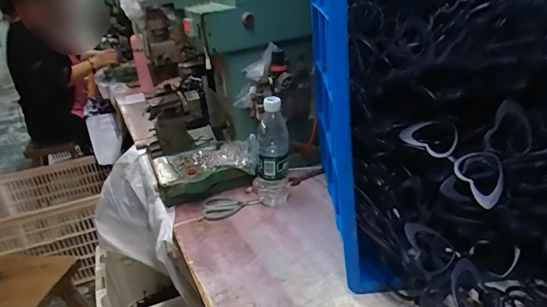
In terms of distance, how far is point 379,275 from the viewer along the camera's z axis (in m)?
0.623

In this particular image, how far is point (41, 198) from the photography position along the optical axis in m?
2.012

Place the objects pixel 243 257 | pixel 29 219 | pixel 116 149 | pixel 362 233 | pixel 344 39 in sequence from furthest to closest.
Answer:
pixel 116 149, pixel 29 219, pixel 243 257, pixel 362 233, pixel 344 39

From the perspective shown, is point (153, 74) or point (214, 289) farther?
point (153, 74)

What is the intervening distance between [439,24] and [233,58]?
0.419 m

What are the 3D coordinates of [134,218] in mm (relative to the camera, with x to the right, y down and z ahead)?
(-421, 197, 1262)

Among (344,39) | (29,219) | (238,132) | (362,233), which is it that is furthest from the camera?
(29,219)

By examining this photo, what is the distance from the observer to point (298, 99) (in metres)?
0.921

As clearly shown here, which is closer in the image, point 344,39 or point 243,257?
point 344,39

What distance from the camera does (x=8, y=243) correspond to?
1.580m

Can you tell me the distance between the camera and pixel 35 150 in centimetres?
179.4

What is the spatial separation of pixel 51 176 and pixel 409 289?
189.3cm

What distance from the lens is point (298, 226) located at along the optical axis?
2.665 ft

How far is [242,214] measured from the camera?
0.869 meters

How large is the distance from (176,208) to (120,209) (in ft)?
1.528

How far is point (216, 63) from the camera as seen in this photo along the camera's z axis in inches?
35.01

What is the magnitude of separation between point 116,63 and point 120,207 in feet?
2.720

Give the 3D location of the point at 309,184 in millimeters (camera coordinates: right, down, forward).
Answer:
(83, 71, 962)

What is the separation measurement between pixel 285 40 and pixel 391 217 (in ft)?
1.579

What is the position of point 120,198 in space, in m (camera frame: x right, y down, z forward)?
(-0.467, 0.137, 1.265)

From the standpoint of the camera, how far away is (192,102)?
104.4 centimetres

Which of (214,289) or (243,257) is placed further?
(243,257)

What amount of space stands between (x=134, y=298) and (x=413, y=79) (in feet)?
4.619
